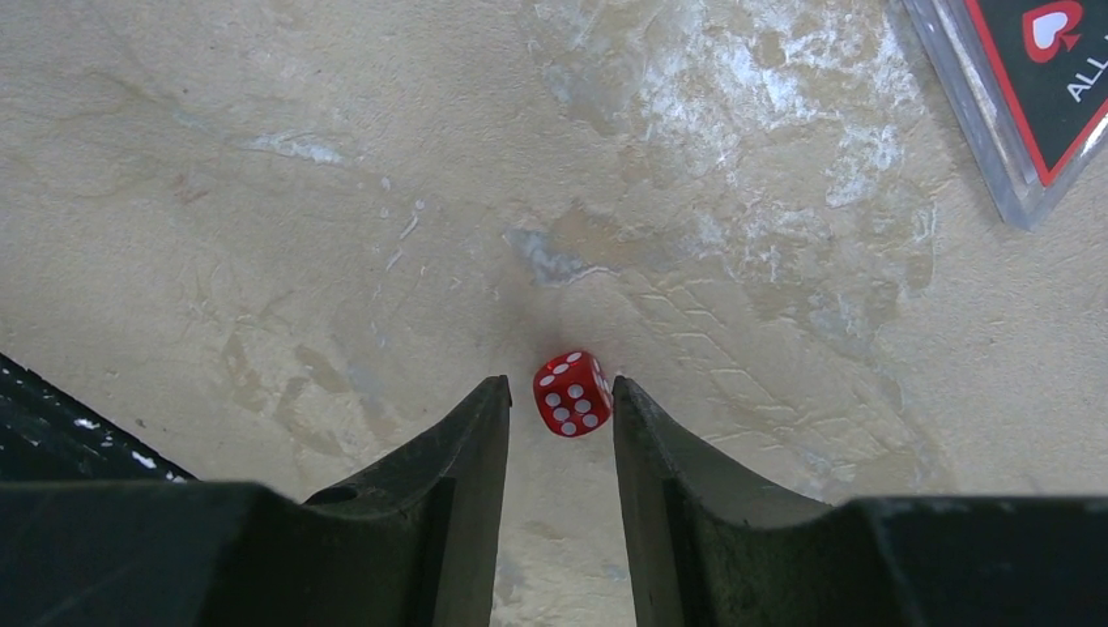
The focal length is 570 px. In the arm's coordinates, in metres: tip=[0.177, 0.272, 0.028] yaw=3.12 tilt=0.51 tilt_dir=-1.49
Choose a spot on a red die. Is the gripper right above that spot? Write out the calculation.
Red die: pixel (571, 385)
Going straight down, the gripper lands at: (557, 417)
Gap right in the image ~ 0.004 m
Gap up in the image ~ 0.009 m
Image right, in the arm's axes = (cos(yaw), sin(yaw)) = (cos(3.12), sin(3.12)) = (-1.000, 0.022)
Image up, in the arm's axes = (-sin(yaw), cos(yaw)) = (-0.022, -1.000)
Move = gap right * image right + gap up * image up = 0.004 * (-1.000, 0.022) + 0.009 * (-0.022, -1.000) = (-0.004, -0.009) m
New position = tip + move = (0.177, 0.272) + (-0.004, -0.009) = (0.173, 0.263) m
Length of the move = sqrt((-0.004)**2 + (-0.009)**2) = 0.010 m
Lined up (within 0.02 m)? 0.010 < 0.02, so yes
